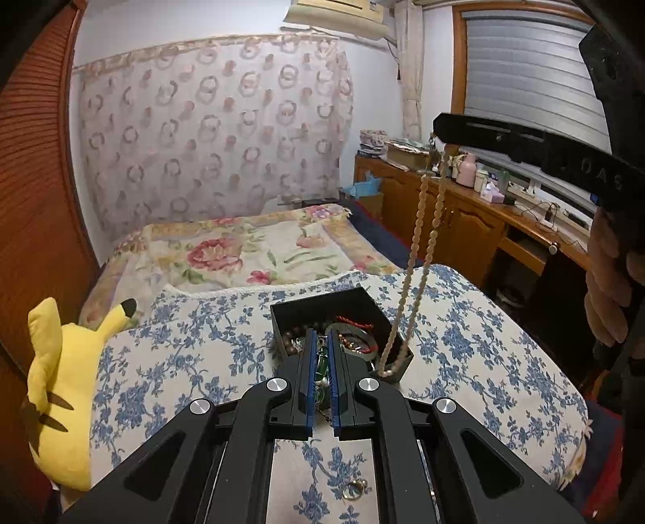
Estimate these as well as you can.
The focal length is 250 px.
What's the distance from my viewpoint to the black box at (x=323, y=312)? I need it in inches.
13.0 inches

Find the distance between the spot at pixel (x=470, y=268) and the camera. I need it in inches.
52.4 inches

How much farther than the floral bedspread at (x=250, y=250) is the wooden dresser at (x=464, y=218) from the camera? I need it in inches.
8.9 inches

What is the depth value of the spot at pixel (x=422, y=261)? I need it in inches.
41.3 inches

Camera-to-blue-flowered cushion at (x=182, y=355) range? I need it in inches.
11.2 inches

